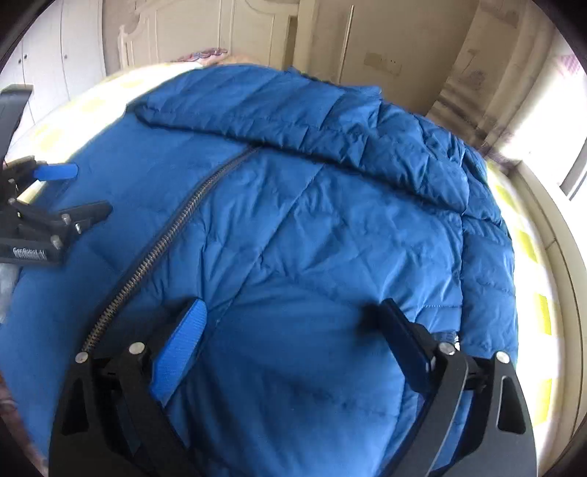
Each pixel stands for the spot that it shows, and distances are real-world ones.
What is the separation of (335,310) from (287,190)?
81mm

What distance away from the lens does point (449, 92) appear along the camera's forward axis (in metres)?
0.521

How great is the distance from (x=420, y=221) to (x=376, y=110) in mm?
125

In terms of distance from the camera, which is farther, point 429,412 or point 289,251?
point 289,251

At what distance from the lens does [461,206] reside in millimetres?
136

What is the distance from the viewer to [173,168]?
154 millimetres

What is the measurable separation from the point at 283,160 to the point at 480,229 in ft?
0.581

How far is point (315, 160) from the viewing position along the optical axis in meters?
0.170

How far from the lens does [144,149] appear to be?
169 millimetres

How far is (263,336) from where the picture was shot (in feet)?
0.305

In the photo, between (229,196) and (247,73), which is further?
(247,73)

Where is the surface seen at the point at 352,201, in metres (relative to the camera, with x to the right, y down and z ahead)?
(0.039, -0.027, 0.146)

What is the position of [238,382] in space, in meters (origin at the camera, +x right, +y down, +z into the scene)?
(-0.023, 0.058, 0.080)

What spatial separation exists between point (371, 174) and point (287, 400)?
153 millimetres

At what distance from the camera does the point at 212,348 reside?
9.0 centimetres

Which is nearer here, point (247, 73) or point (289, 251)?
point (289, 251)

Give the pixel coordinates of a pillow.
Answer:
(206,55)

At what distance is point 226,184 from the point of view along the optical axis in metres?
0.142
